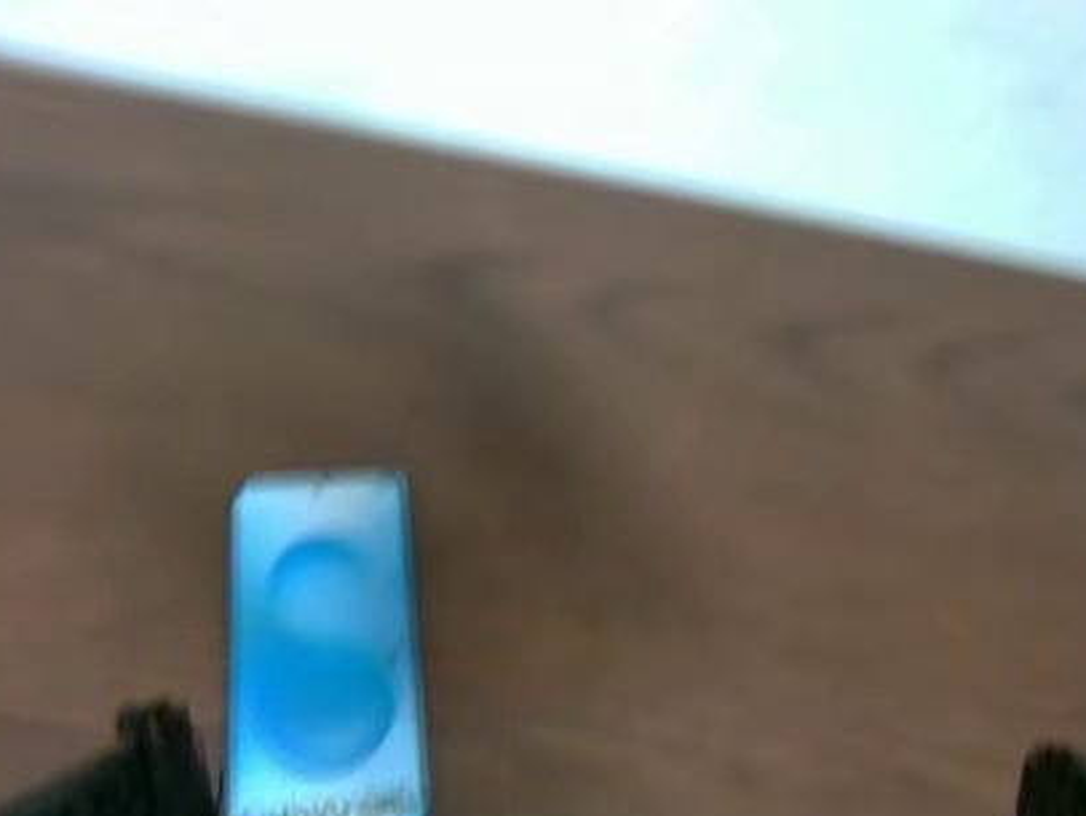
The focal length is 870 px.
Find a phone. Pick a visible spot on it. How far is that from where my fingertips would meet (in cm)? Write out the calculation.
Where the fingertips would meet: pixel (604, 791), depth ≈ 9.5 cm
Phone: pixel (324, 667), depth ≈ 35.4 cm
Forward = object depth - fingertip depth = 35.4 - 9.5 = 25.9 cm
Right of the fingertips ≈ -11.7 cm
Down from the fingertips ≈ 4.1 cm
Distance = sqrt(forward^2 + right^2 + down^2) = sqrt(25.9^2 + (-11.7)^2 + 4.1^2) = 28.7 cm
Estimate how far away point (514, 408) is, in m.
0.443
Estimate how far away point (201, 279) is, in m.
0.436
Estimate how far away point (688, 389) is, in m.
0.472
